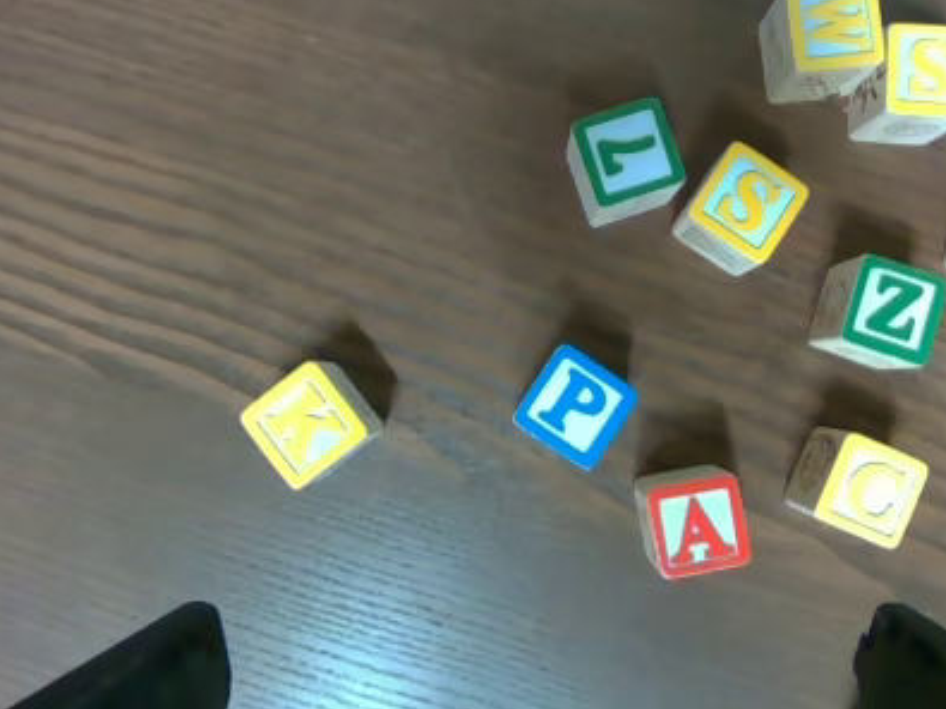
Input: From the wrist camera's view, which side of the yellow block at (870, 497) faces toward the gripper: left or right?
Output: Left.
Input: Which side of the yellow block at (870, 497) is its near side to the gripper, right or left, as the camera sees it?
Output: Left.
